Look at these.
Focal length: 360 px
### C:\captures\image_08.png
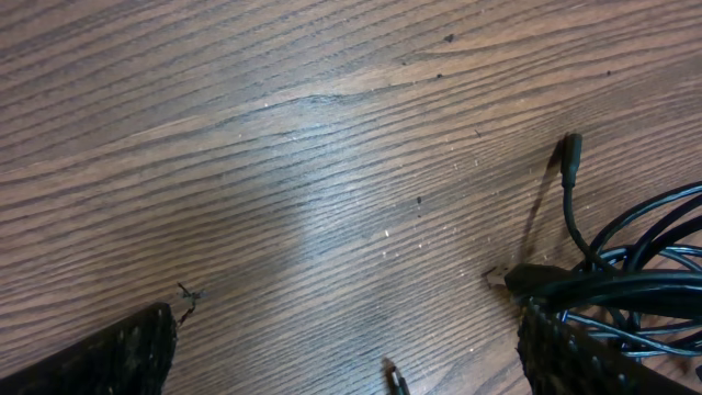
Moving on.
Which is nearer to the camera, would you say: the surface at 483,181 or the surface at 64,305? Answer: surface at 64,305
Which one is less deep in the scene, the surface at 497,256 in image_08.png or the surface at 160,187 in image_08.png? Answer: surface at 160,187 in image_08.png
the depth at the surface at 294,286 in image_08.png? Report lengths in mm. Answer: 173
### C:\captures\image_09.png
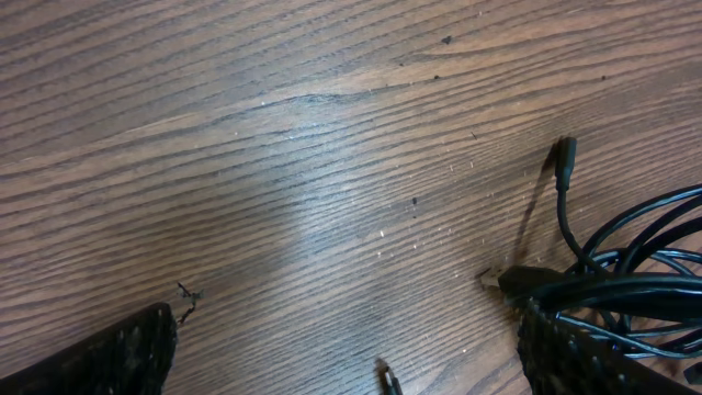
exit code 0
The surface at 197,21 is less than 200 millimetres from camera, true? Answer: Yes
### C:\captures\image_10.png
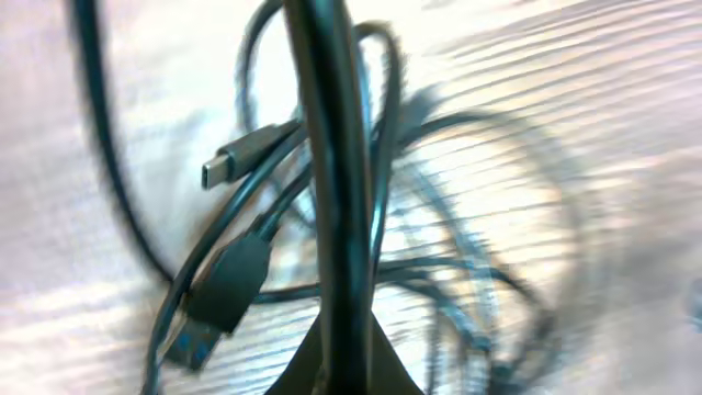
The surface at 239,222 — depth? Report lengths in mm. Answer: 165
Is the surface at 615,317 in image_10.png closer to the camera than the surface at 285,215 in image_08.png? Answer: No
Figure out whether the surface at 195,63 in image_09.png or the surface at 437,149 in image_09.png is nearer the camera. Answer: surface at 195,63 in image_09.png
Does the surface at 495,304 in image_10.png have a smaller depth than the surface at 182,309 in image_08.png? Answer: No
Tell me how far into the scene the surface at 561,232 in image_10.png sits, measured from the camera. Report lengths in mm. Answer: 208
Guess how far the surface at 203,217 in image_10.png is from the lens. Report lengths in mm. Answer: 162
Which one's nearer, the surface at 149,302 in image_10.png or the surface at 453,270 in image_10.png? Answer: surface at 149,302 in image_10.png
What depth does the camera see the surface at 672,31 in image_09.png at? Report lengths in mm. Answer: 240
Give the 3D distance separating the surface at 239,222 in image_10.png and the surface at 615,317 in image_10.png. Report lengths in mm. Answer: 224
